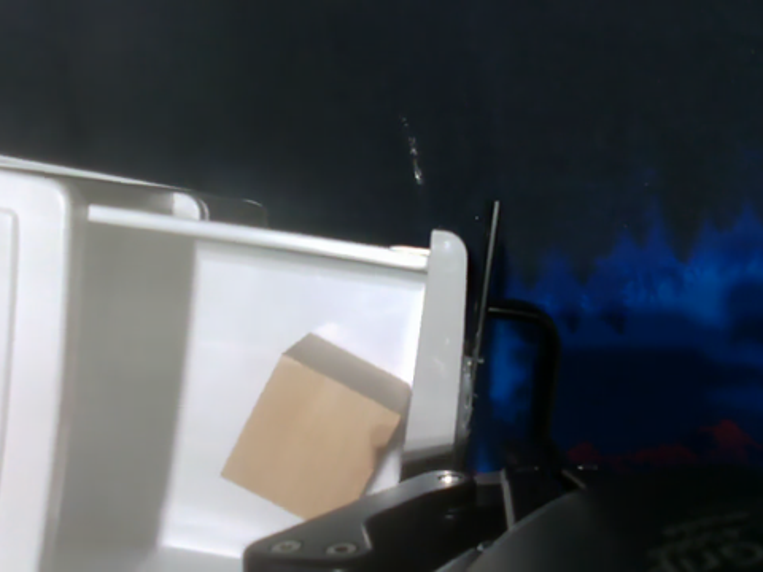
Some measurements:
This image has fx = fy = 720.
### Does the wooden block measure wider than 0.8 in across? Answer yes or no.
Yes

